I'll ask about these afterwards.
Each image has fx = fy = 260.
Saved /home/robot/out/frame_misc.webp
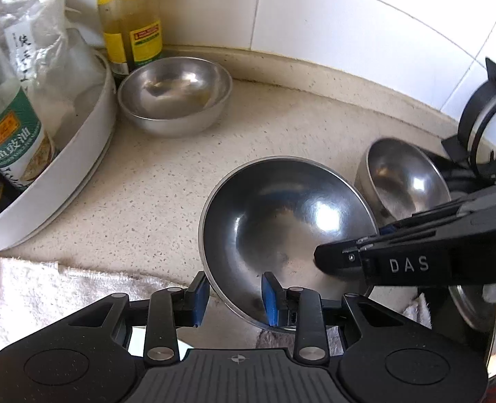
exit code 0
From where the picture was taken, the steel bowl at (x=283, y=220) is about one hundred eighty-three millimetres away.
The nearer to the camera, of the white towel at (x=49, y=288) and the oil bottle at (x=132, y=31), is the white towel.
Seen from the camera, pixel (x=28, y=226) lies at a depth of one hundred fifty-five millimetres.
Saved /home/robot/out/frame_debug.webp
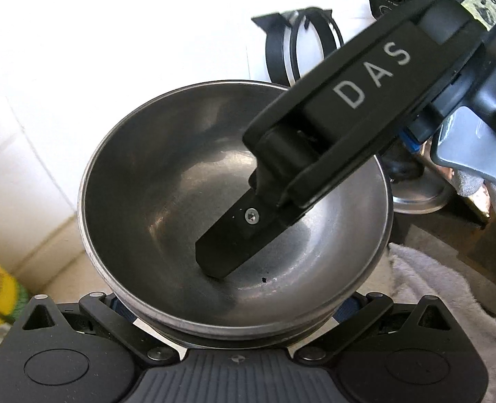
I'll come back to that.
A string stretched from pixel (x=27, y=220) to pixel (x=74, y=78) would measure one hundred seventy-three millimetres.
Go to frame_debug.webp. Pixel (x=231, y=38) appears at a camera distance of three hundred forty millimetres.
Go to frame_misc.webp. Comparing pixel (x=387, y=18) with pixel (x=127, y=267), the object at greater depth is pixel (x=387, y=18).
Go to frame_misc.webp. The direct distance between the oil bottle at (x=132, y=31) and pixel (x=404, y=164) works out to three hundred twelve millimetres.
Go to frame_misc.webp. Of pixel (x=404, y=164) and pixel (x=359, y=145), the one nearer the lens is pixel (x=404, y=164).
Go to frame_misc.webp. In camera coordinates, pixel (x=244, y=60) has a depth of two hundred ninety-nine millimetres.
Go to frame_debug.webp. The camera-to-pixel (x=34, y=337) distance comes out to forty-seven millimetres.
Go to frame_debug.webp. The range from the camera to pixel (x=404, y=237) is two hundred thirty-five millimetres.
